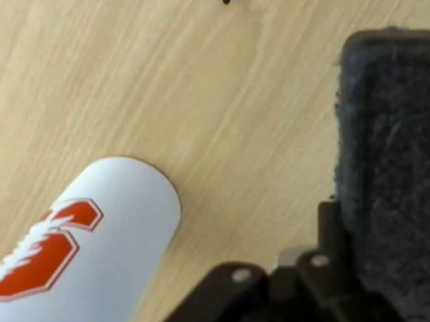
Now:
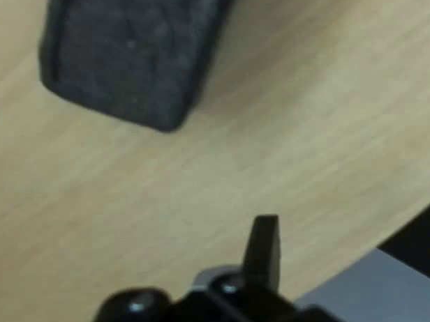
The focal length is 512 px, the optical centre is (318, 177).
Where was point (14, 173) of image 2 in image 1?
[233, 171]
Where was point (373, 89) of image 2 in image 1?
hidden
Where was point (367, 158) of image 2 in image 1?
hidden
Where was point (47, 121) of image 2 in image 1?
[242, 141]
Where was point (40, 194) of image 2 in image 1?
[247, 179]
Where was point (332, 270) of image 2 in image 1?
hidden
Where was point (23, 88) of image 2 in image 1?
[229, 128]
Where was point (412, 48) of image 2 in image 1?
hidden
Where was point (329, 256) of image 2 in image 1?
hidden
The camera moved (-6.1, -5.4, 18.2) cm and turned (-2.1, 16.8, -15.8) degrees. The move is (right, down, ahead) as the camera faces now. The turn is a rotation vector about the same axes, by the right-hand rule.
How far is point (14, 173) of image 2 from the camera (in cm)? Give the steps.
Match in image 1: (233, 171)
Lens distortion: small
With the camera's turn undone = (233, 171) rotated by (2.1, -16.8, 15.8) degrees = (76, 103)
Disparity in y = 103 - 173 = -70 px
Pixels from centre = 103 - 177 = -74 px
Depth = (focal length * move down - pixels from centre * move ahead) / disparity = (512 * (-5.4) - (-74) * 18.2) / (-70) = (-2764.8 - (-1346.8)) / (-70) = -1418 / (-70) = 20.3 cm
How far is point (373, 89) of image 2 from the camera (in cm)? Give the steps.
Match in image 1: hidden, so can't triangulate
Estimated depth: about 20.1 cm
